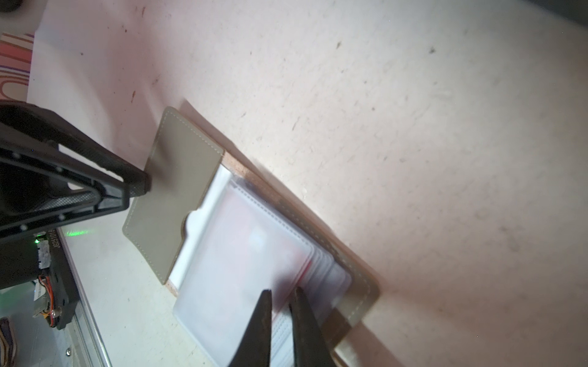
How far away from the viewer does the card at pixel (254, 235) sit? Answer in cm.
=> 10.0 centimeters
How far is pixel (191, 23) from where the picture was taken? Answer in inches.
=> 5.2 inches
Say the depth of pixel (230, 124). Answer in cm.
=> 11.9 centimeters
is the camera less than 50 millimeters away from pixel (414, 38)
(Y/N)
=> N
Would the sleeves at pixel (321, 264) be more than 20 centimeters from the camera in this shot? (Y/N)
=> N
